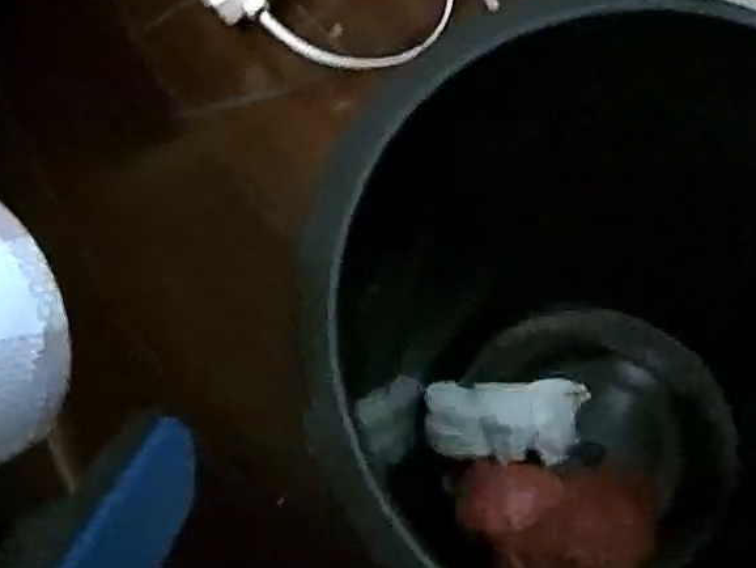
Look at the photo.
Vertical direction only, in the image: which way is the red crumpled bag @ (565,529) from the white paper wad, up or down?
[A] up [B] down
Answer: [B] down
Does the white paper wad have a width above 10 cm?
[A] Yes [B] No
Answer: [B] No
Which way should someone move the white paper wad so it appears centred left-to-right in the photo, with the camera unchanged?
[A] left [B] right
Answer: [A] left
